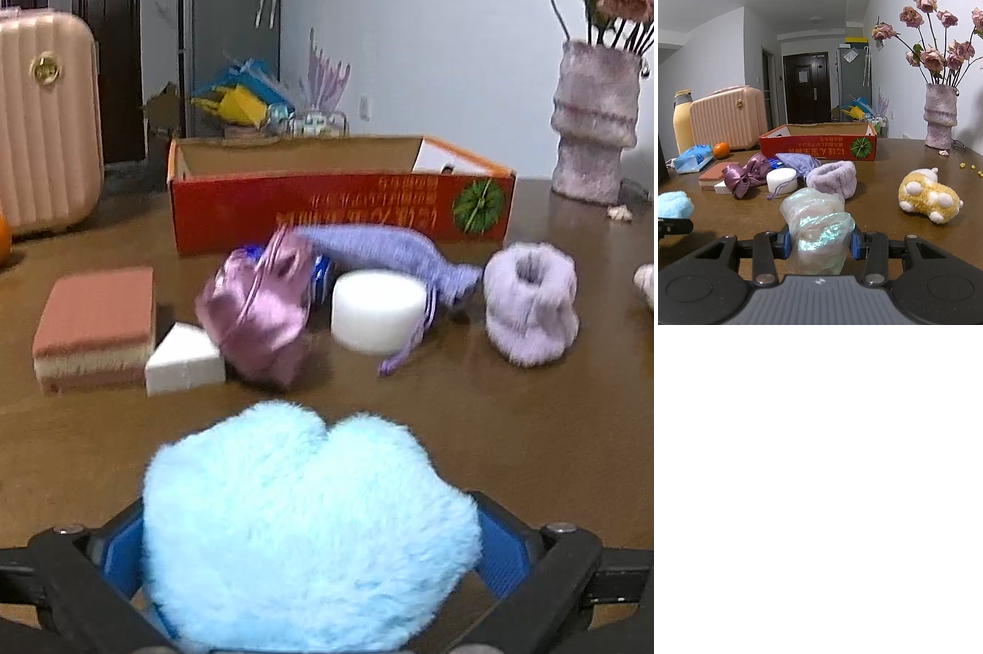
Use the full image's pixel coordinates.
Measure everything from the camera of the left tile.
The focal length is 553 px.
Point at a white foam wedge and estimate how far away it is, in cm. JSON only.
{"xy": [184, 359], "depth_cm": 28.8}
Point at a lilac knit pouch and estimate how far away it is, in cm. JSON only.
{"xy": [385, 253], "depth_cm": 36.9}
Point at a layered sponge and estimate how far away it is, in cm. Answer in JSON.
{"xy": [96, 331], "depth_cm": 28.9}
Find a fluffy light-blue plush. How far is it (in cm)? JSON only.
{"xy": [306, 529], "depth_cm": 10.9}
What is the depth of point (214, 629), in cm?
10.0
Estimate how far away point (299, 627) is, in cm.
9.9
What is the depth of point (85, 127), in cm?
48.2
